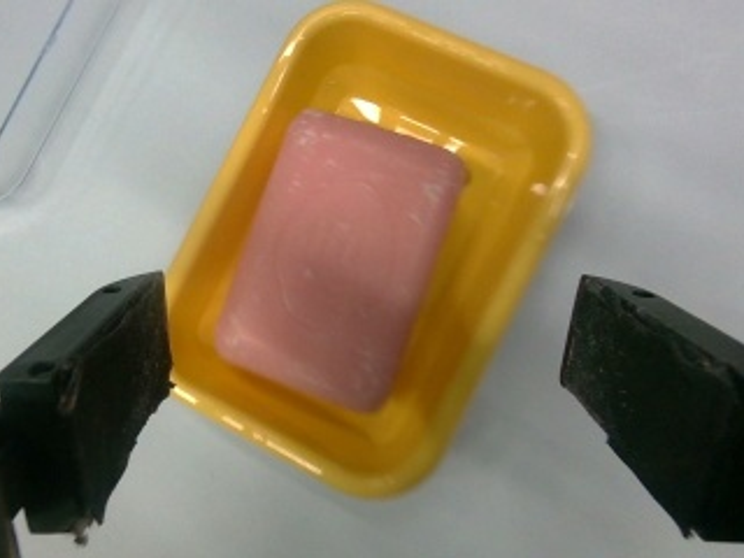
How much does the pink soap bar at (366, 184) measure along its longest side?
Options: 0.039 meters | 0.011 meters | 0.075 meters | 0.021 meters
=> 0.075 meters
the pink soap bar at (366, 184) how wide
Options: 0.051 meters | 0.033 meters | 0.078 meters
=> 0.051 meters
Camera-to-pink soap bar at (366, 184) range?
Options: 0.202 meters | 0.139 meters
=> 0.139 meters
